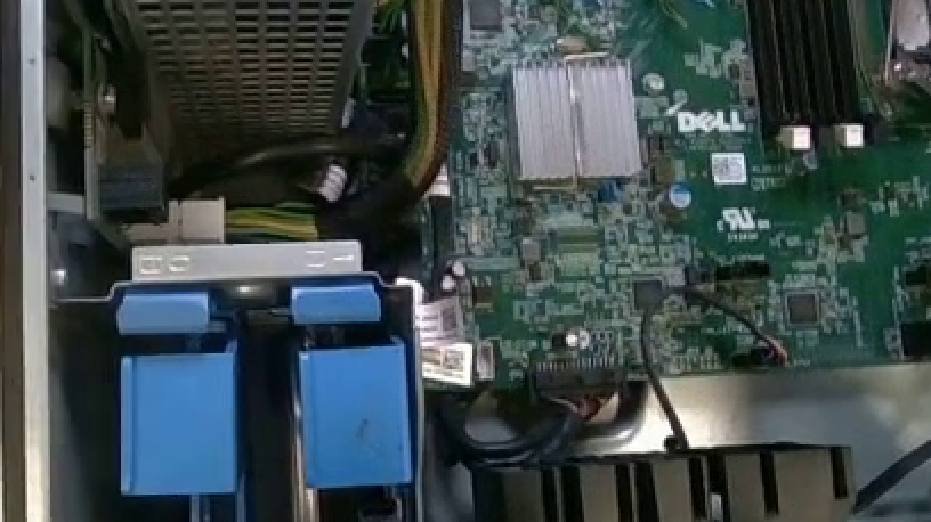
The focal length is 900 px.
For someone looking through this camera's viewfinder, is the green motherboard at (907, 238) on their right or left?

right

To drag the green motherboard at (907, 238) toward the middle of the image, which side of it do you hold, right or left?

left

